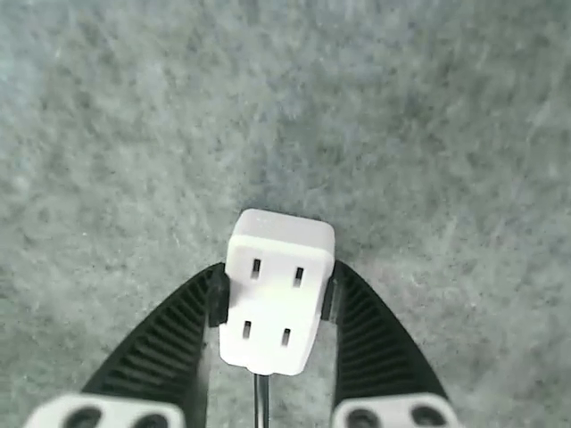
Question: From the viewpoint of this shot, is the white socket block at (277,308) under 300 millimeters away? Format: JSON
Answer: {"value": true}

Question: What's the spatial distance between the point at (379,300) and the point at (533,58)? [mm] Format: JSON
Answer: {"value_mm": 71}

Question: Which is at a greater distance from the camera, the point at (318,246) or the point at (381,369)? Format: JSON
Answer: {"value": "point at (318,246)"}

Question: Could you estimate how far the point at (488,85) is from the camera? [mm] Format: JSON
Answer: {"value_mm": 101}

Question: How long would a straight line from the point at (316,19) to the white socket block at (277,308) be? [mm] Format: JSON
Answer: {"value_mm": 77}

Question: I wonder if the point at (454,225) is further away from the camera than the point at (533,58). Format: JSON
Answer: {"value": true}

